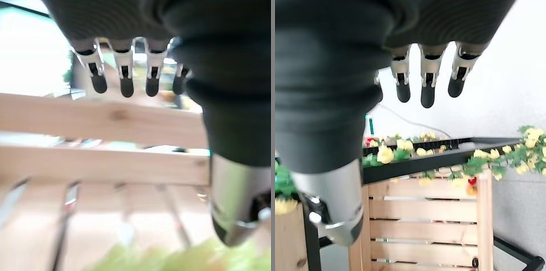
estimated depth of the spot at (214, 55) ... 5.0 cm
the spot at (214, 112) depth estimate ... 6.2 cm
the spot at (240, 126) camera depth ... 6.0 cm
